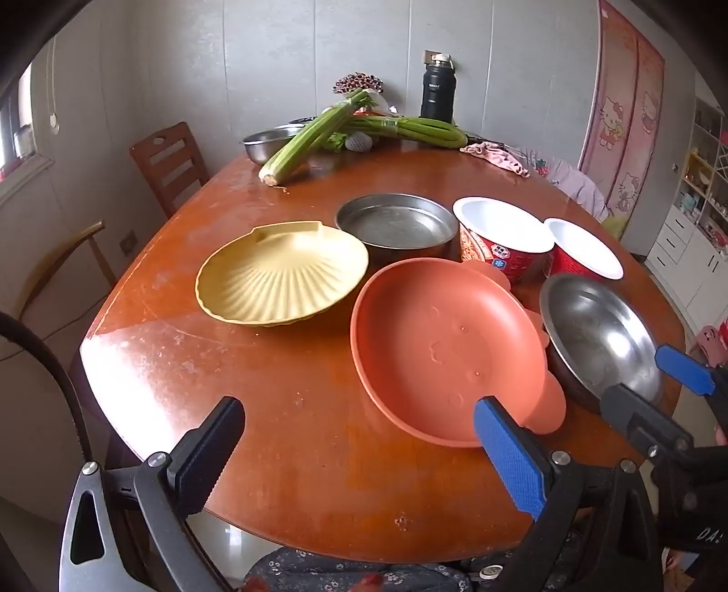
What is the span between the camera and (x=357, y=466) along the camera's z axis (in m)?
0.14

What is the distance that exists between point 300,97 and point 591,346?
1.29m

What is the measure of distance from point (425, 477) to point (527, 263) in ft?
0.66

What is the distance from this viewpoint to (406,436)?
0.514ft

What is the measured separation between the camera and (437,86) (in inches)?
22.69

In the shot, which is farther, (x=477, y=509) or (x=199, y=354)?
(x=199, y=354)

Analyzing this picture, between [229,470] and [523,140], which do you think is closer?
[229,470]

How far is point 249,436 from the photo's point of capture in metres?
0.16

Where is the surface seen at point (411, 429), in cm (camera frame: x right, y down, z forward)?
(2.5, 5.5, 12.9)

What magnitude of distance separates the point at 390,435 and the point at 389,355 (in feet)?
0.18

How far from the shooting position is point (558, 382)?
143 mm

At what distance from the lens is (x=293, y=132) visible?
0.55 m

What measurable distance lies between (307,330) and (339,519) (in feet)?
0.46

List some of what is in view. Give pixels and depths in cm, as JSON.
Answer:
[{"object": "yellow shell-shaped dish", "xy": [282, 273], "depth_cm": 25.6}, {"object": "black flask", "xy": [438, 89], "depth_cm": 58.4}, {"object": "small steel basin", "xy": [269, 144], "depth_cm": 46.3}, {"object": "orange plate", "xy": [437, 351], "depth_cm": 19.2}, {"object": "flat steel pan", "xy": [396, 226], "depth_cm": 31.8}, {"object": "round wooden table", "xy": [282, 456], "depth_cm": 15.0}]

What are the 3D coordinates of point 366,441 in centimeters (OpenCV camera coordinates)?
(0.3, 7.3, 15.5)

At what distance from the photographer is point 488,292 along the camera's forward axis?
0.21 m

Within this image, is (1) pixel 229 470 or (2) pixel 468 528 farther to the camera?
(1) pixel 229 470

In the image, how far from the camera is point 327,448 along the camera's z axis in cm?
15.3
